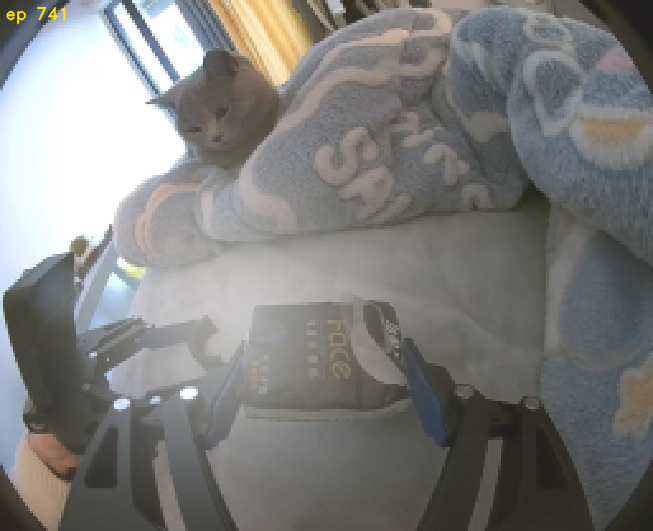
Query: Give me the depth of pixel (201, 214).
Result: ~22.5 centimeters
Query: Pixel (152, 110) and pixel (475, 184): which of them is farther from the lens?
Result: pixel (152, 110)
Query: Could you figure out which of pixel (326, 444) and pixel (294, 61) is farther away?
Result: pixel (294, 61)
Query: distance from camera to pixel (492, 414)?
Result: ~6.1 centimeters
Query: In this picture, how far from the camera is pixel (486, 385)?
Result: ~10.4 centimeters
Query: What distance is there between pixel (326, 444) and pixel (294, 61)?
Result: ~191.8 centimeters
